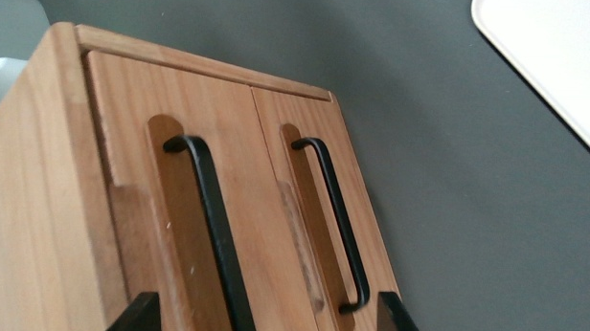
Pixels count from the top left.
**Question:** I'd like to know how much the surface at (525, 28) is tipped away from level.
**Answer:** ~1°

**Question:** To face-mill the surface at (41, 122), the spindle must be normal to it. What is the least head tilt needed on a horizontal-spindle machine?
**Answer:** ~87°

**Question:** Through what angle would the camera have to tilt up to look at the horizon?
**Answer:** ~53°

